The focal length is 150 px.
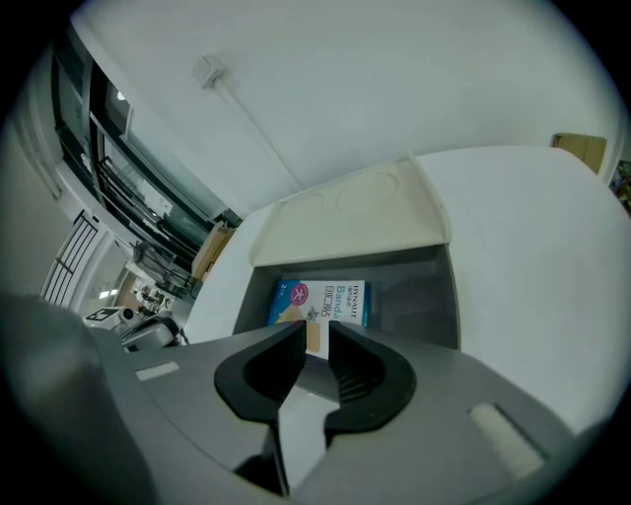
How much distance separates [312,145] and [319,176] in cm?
10.9

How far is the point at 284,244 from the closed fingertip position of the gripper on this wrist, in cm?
11.6

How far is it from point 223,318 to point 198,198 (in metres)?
1.318

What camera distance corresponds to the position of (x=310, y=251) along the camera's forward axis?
162mm

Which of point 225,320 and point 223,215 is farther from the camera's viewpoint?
point 223,215

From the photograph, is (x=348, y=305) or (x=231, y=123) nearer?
(x=348, y=305)

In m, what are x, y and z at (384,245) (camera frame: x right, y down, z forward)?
(0.055, -0.003, 0.118)

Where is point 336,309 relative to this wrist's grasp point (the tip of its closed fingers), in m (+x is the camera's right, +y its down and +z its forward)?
(0.028, 0.014, 0.052)

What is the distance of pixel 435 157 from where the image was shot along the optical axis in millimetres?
267

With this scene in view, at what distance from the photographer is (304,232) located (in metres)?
0.188

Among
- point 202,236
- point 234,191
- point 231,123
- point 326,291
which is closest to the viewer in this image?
point 326,291

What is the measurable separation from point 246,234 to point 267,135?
34.5 cm

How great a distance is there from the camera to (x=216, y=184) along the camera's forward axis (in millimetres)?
557

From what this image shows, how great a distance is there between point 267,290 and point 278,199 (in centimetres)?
46.6

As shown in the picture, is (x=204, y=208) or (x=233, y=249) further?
(x=204, y=208)

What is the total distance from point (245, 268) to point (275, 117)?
44.8 cm

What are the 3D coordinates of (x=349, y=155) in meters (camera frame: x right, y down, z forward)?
(0.099, -0.294, 0.417)

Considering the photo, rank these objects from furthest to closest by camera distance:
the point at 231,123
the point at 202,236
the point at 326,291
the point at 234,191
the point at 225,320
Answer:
the point at 202,236
the point at 234,191
the point at 231,123
the point at 225,320
the point at 326,291

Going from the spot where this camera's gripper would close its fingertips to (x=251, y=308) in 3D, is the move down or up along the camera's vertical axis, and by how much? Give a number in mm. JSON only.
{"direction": "down", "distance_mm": 34}

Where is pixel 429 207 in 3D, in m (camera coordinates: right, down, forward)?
(0.095, -0.035, 0.108)

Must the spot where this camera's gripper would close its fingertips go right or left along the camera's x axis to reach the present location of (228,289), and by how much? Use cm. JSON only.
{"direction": "left", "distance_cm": 24.0}

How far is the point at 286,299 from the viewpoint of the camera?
7.96 inches

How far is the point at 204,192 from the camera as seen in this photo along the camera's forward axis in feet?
3.410

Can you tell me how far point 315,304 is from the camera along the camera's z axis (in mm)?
175

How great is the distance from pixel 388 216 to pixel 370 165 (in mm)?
396

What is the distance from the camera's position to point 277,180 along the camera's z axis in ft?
1.715

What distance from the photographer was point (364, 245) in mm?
128
